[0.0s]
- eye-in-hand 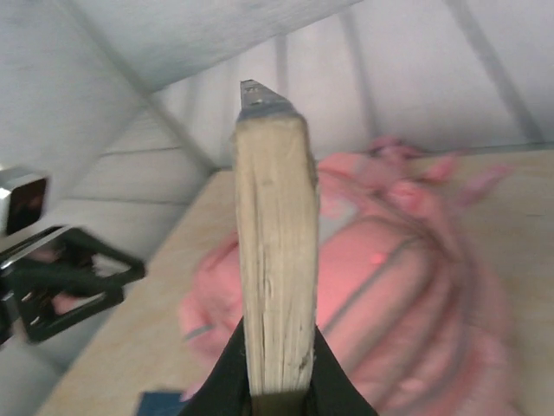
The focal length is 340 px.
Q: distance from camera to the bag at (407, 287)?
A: I'd estimate 340 millimeters.
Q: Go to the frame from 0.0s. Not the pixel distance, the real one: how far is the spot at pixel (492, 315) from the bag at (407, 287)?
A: Around 76 millimeters.
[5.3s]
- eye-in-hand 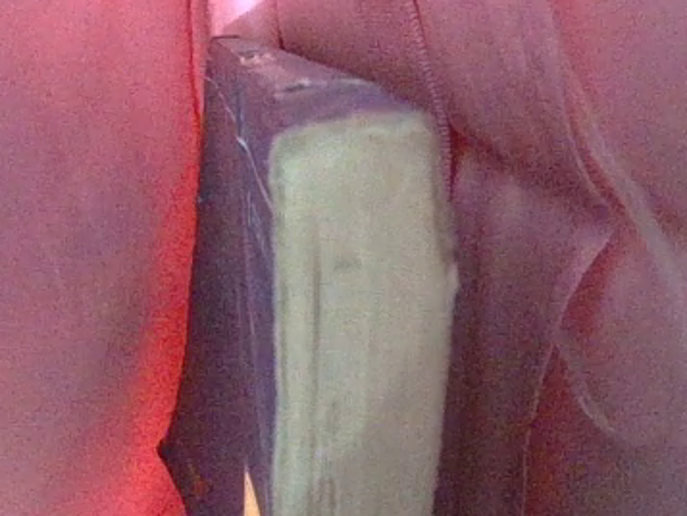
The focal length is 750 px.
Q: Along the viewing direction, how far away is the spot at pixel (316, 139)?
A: Roughly 51 millimeters from the viewpoint.
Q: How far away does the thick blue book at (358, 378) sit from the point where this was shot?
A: I'd estimate 54 millimeters.
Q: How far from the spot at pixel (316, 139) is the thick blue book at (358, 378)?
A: 17 millimeters or so.
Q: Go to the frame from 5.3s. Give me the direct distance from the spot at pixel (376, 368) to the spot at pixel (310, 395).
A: That's roughly 5 millimeters.
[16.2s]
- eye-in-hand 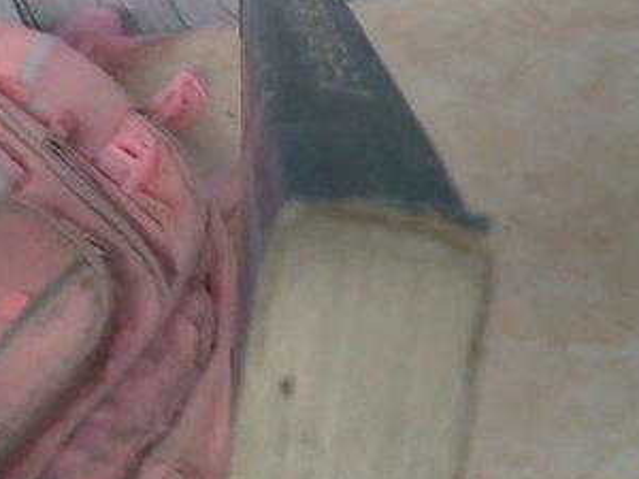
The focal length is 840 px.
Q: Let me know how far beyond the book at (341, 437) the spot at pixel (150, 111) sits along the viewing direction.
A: About 423 millimeters further away.
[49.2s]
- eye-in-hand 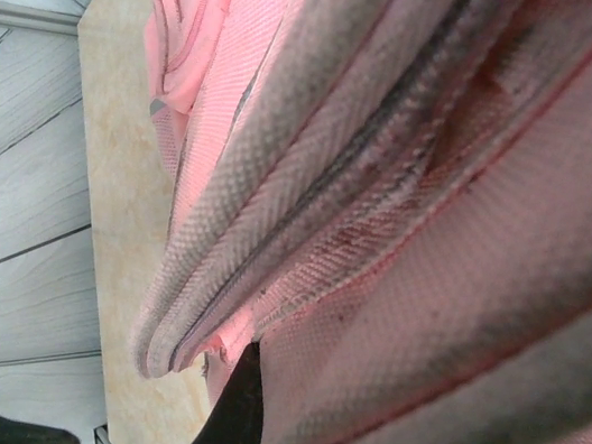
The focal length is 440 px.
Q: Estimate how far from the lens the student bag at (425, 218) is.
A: It's about 81 millimeters away.
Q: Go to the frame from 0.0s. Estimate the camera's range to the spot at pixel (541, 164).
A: Looks like 414 millimeters.
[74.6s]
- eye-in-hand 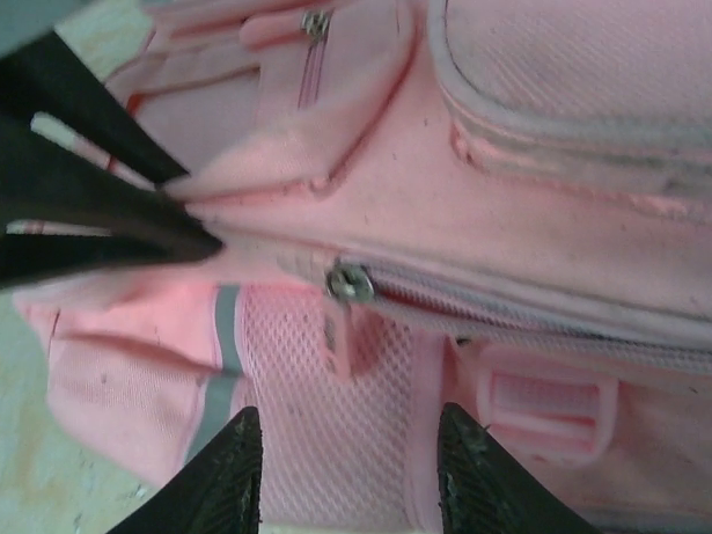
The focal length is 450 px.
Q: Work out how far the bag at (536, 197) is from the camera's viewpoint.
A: Looks like 115 millimeters.
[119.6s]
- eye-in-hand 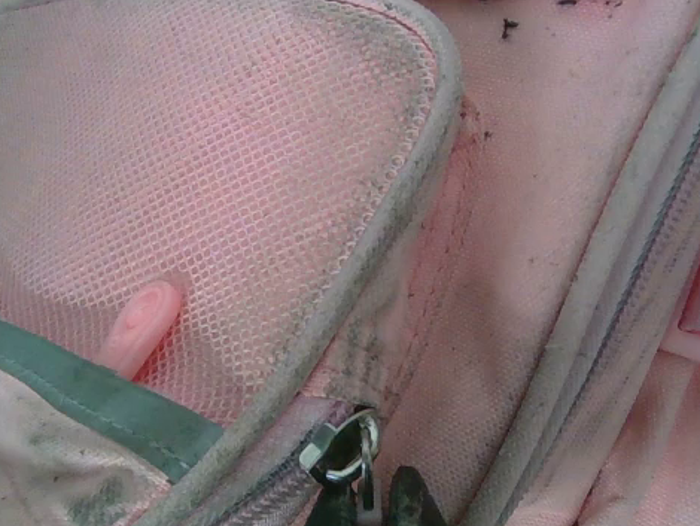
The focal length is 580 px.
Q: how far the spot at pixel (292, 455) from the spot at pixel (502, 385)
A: Straight line: 42 millimeters.
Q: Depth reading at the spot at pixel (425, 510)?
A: It's roughly 83 millimeters from the lens.
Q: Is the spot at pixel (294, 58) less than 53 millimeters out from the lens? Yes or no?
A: no
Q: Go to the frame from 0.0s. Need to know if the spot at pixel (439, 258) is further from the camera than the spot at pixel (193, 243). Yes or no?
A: no
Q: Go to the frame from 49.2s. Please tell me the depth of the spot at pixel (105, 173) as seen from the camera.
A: That's 625 millimeters.
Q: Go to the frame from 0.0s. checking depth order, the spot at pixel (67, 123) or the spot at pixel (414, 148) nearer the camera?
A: Going with the spot at pixel (414, 148).
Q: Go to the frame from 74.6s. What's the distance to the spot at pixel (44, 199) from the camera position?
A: Its depth is about 98 millimeters.
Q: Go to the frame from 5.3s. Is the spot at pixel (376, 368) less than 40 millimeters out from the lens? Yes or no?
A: no
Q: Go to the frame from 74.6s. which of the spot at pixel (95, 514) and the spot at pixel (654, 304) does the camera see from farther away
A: Looks like the spot at pixel (95, 514).
